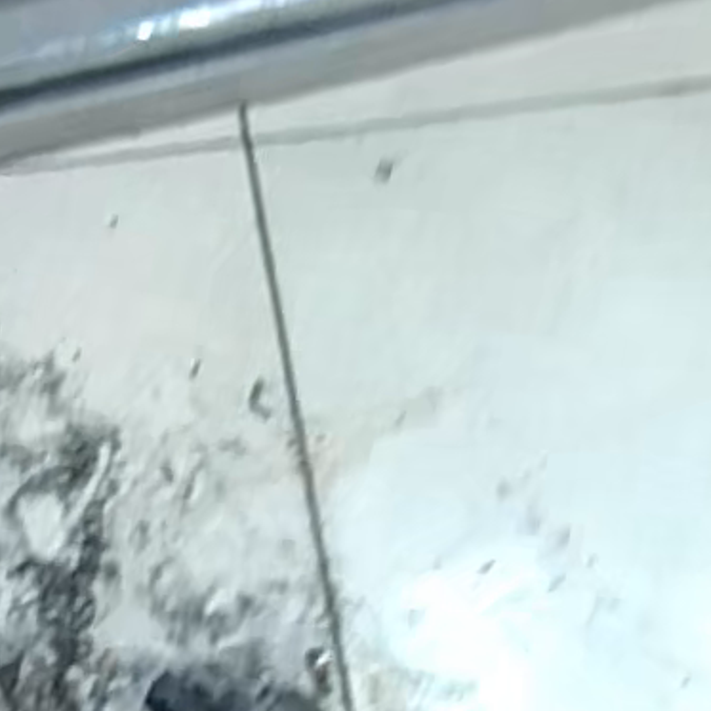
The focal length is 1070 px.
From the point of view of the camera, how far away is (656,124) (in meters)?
0.735

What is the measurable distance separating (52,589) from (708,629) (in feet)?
1.091

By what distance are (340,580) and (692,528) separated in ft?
0.611

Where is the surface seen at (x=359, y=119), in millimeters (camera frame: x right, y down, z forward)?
(0, -154, 725)

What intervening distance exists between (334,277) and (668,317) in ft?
0.637

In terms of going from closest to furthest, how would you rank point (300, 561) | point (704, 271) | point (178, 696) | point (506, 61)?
point (178, 696), point (300, 561), point (704, 271), point (506, 61)

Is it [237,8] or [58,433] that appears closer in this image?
[58,433]

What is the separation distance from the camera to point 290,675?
1.728 ft

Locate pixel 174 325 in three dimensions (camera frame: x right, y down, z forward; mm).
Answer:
(-110, -18, 639)

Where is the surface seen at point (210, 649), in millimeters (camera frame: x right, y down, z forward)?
(-74, 150, 534)

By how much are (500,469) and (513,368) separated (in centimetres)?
6.4

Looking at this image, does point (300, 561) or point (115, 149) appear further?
point (115, 149)

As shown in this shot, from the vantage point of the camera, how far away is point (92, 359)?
2.037 ft

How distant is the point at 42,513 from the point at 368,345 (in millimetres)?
213

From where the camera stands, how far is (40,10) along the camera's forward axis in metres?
0.631

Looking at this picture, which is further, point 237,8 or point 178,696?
point 237,8

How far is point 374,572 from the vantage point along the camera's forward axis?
563 mm

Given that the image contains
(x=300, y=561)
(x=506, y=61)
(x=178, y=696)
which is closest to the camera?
(x=178, y=696)

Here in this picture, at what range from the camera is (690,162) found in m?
0.709

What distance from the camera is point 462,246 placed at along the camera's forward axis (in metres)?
0.676

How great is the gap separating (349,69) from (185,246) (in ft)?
0.579

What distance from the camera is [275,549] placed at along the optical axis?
1.861ft

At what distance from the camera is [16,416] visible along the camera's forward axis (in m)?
0.599
